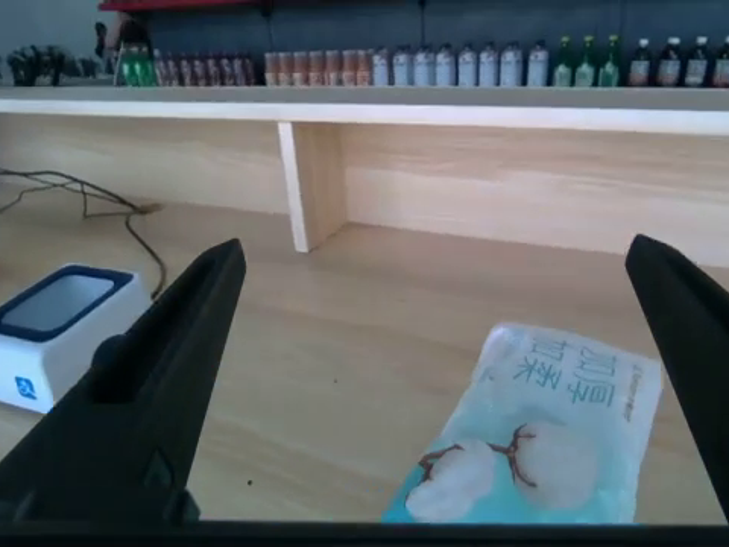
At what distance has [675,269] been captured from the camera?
0.339 ft

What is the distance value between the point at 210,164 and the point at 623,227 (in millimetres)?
463

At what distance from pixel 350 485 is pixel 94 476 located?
0.622 ft

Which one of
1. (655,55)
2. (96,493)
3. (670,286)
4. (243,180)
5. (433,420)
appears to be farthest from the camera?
(655,55)

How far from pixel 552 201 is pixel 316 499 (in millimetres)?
306

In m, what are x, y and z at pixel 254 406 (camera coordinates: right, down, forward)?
(-0.064, 0.079, 0.297)

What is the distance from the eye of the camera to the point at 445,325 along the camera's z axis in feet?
1.144

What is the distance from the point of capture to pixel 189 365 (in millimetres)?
90

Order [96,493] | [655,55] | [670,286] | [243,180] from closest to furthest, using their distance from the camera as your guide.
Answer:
[96,493]
[670,286]
[243,180]
[655,55]

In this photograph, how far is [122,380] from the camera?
8.3 cm

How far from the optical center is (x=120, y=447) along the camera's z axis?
7.0 centimetres

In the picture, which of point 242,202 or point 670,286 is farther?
point 242,202

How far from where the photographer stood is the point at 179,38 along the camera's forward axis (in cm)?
223.2

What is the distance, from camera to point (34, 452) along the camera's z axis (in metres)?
0.069

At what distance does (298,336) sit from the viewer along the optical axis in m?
0.357

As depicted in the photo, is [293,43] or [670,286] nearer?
[670,286]

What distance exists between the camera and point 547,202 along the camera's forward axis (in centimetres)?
41.7

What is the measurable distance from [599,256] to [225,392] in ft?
1.033

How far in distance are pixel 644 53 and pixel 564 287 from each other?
1.374 metres

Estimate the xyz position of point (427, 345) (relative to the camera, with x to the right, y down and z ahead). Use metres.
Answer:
(0.042, 0.049, 0.331)

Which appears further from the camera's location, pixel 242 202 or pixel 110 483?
pixel 242 202

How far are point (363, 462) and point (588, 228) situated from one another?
0.284 meters

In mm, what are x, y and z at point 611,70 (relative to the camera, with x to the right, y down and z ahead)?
(732, -603, 1423)
